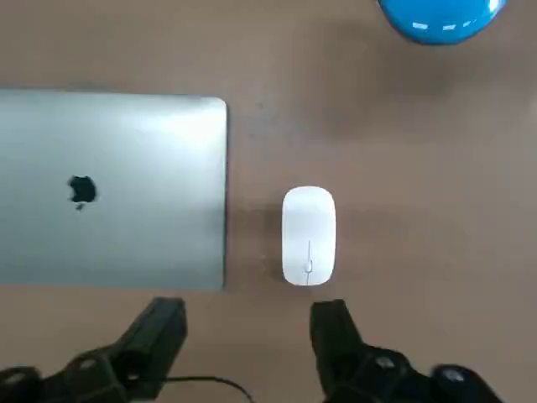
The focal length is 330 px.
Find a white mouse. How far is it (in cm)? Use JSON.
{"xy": [308, 214], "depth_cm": 35.3}
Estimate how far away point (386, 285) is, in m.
0.379
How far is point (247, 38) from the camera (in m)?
0.340
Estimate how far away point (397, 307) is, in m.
0.383
